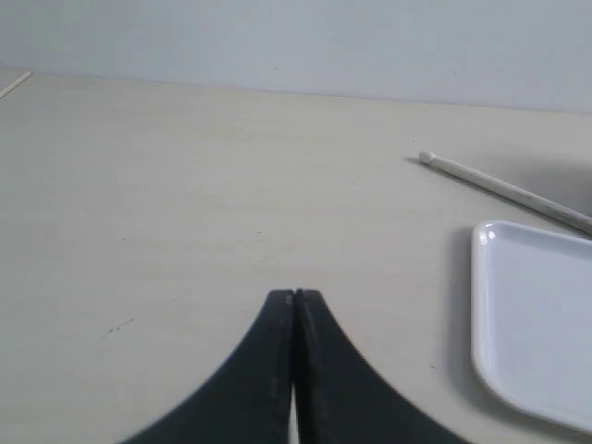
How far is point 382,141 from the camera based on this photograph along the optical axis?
0.565m

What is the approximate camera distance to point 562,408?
279 mm

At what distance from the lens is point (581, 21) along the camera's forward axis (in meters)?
0.608

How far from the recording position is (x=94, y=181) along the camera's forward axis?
447 millimetres

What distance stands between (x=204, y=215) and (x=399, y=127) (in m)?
0.310

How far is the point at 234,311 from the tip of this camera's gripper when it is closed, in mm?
214

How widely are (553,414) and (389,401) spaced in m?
0.260

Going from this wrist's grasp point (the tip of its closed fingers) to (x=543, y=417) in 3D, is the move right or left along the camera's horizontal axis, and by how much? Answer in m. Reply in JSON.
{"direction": "right", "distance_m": 0.145}

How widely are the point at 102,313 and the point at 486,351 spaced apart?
0.262 m

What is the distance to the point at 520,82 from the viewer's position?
26.13 inches

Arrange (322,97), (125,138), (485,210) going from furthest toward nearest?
(322,97) > (125,138) > (485,210)

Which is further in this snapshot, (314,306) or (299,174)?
(299,174)

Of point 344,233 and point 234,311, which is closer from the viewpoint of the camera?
point 234,311

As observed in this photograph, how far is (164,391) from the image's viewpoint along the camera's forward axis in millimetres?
272

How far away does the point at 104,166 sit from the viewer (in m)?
0.470

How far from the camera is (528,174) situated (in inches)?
20.31

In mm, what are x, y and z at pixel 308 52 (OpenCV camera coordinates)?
(22, -210, 645)

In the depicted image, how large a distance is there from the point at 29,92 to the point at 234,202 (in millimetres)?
369

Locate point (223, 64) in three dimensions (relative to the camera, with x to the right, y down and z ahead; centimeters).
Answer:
(-10.1, -19.7, 65.8)

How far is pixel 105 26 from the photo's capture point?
627 millimetres

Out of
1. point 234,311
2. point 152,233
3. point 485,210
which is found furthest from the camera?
point 485,210

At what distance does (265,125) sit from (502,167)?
28.9cm

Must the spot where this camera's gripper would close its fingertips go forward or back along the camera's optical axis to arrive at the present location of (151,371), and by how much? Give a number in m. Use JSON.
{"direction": "forward", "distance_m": 0.163}

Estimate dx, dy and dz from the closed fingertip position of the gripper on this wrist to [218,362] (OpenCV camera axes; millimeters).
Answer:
(-49, 71, 171)

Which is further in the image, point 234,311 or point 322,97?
point 322,97

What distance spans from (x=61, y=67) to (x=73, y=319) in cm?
48.5

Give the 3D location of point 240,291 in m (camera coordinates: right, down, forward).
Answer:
(-0.040, 0.068, 0.340)
